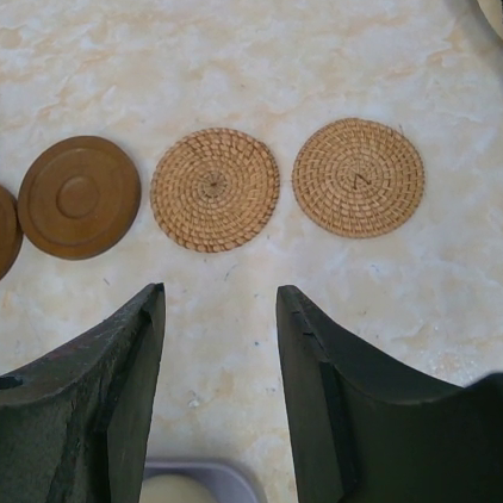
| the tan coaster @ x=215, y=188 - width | 10.5 centimeters |
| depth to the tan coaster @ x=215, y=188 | 38.0 centimeters |
